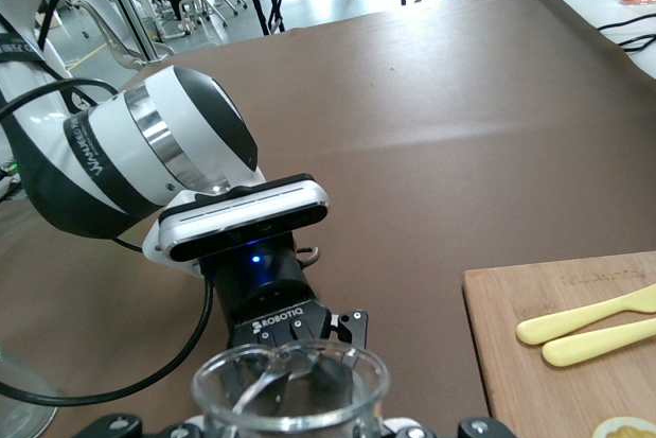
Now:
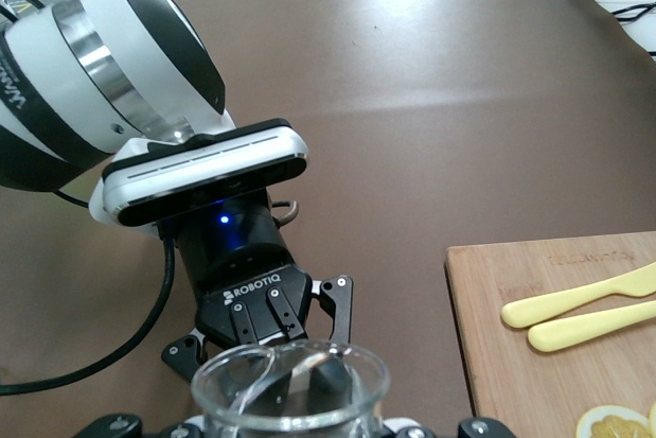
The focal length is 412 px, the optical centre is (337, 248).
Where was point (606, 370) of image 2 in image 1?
[620, 383]
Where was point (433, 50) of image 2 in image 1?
[447, 87]
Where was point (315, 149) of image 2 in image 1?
[337, 184]
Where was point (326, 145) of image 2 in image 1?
[348, 180]
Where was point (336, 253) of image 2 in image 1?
[359, 280]
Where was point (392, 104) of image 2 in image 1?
[409, 140]
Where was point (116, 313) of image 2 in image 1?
[159, 339]
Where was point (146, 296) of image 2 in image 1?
[186, 323]
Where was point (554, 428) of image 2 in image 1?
out of view
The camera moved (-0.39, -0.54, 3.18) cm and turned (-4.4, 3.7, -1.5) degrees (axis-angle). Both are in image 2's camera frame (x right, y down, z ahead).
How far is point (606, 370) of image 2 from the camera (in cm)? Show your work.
Same point in image 1: (620, 383)
Lens distortion: small
Without the rotation = (620, 383) rotated by (4.4, -3.7, 1.5) degrees = (574, 351)
Disparity in x = 574 − 606 = -32 px
Pixels from centre = 574 − 337 = 237 px
Depth = (focal length × move right − pixels from centre × move ahead) ÷ disparity = (412 × (-0.39) − 237 × 3.18) ÷ (-32) = (-160.68 − 753.66) ÷ (-32) = -914.34 ÷ (-32) = 28.6 cm
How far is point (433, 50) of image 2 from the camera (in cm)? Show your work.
Same point in image 1: (447, 87)
Lens distortion: small
Without the rotation = (447, 87) rotated by (4.4, -3.7, 1.5) degrees = (427, 55)
Disparity in x = 427 − 433 = -6 px, too small to triangulate
Depth ≈ 70.4 cm
